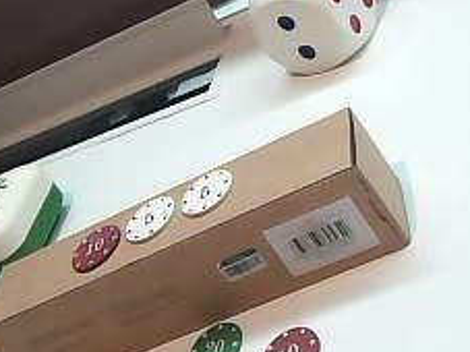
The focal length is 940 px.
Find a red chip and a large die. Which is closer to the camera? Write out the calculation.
Red chip: at (96, 251), depth ≈ 62.3 cm
Large die: at (311, 7), depth ≈ 74.8 cm
Comparison: 62.3 < 74.8
Closer to the camera: red chip
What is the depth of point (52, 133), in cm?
102.3
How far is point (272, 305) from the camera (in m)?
0.590
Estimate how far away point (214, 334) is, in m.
0.599
